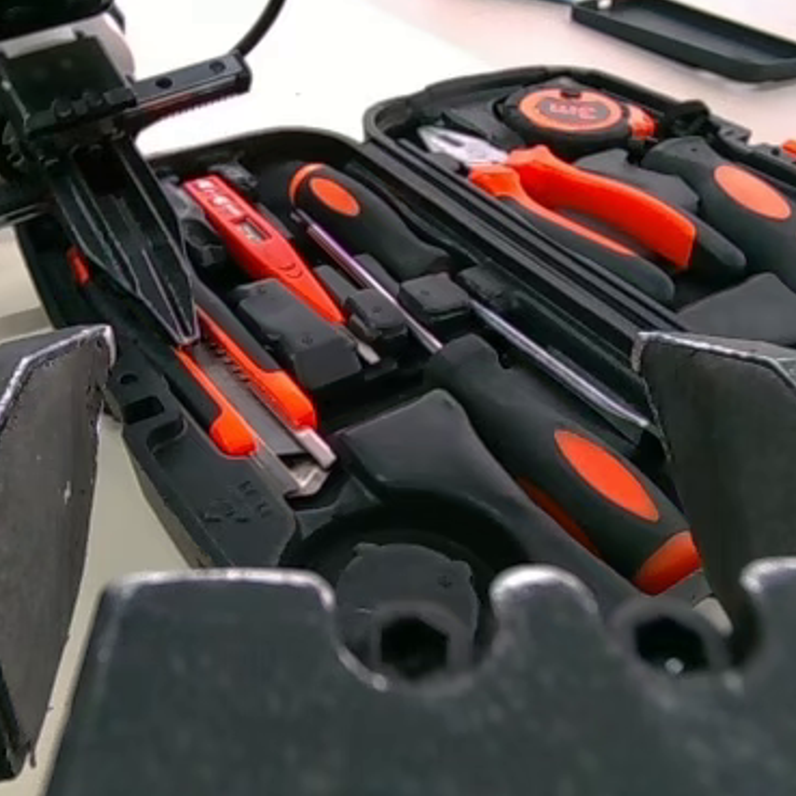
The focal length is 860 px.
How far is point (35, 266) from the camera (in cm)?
27.3
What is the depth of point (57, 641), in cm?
7.6
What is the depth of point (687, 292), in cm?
28.7
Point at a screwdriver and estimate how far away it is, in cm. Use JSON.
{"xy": [568, 469], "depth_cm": 21.5}
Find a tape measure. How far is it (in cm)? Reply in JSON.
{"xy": [572, 119], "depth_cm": 38.0}
